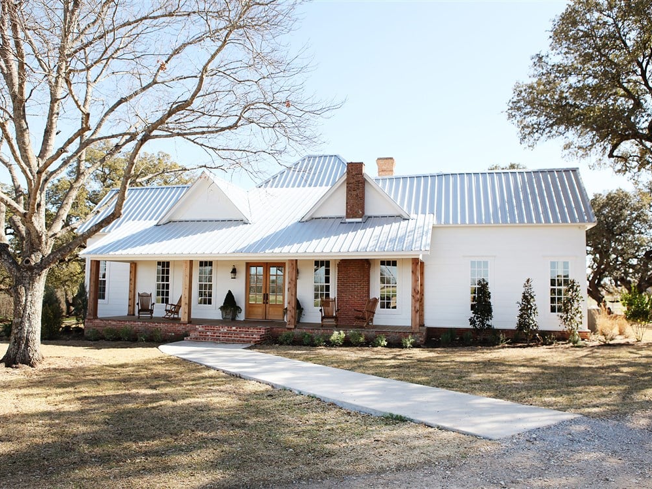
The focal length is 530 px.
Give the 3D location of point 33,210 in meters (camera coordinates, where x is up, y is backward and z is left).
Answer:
(0.67, -10.39, 5.74)

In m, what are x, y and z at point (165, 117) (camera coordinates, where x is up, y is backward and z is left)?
(2.47, -10.30, 3.12)

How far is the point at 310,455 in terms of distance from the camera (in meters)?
5.42

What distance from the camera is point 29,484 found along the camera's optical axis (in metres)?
4.66

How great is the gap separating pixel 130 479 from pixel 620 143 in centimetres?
1829

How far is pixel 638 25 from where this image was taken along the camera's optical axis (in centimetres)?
1547

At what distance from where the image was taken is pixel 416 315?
15071 mm

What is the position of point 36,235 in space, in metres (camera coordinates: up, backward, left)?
(0.17, -10.81, 5.91)

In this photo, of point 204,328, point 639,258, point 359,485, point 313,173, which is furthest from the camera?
point 639,258

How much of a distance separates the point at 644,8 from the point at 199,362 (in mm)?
14369

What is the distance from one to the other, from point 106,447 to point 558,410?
5.74 meters

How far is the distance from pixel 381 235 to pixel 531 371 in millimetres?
6465

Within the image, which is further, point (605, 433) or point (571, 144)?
point (571, 144)

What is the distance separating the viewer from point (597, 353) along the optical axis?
1359 cm

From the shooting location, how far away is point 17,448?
560cm

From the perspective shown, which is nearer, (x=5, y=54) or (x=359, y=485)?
(x=359, y=485)

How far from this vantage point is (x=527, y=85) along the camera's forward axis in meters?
18.4

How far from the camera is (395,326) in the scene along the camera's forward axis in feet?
54.5

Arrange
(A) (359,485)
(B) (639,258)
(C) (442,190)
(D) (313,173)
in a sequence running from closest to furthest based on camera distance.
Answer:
(A) (359,485) → (C) (442,190) → (D) (313,173) → (B) (639,258)

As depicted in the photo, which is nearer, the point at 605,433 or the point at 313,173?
the point at 605,433

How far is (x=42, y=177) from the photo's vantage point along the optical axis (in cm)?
1034

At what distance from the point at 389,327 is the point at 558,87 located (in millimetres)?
9730

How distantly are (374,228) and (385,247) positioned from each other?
1.84 metres
